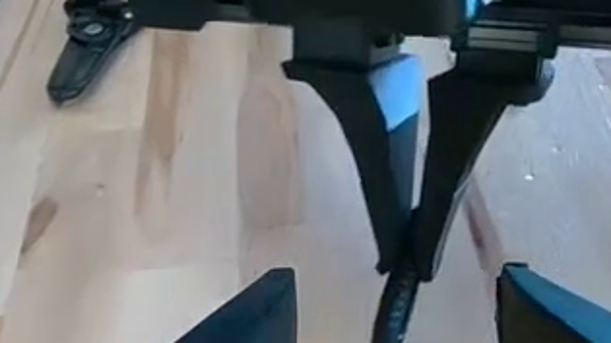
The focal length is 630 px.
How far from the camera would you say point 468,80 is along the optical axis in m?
0.165

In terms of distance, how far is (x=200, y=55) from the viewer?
335 millimetres

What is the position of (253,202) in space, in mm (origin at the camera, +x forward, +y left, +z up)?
(262, 21, -13)

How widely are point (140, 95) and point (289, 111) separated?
0.076 m

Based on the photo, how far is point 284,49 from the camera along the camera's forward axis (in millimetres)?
332

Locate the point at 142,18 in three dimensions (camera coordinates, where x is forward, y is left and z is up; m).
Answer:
(0.200, 0.050, 0.048)

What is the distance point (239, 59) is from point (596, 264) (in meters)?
0.198

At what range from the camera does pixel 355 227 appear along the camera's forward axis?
249 mm

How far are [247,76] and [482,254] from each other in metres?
0.151

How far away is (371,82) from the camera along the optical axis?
0.177 m

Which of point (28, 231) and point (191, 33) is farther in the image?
point (191, 33)

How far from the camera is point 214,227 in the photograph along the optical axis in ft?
0.837

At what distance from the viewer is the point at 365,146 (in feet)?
0.635

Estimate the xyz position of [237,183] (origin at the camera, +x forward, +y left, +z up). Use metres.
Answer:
(0.270, 0.028, -0.005)

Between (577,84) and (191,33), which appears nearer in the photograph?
(577,84)

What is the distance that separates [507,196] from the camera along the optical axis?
9.92 inches

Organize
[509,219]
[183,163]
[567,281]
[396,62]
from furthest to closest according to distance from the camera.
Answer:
1. [183,163]
2. [509,219]
3. [567,281]
4. [396,62]

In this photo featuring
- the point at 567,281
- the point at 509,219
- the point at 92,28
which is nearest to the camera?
the point at 567,281

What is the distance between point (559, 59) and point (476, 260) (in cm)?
13.3

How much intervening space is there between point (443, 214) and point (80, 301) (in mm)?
138

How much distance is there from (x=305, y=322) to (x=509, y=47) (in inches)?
4.59

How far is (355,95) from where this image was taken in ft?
0.597

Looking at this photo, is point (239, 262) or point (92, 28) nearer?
point (239, 262)
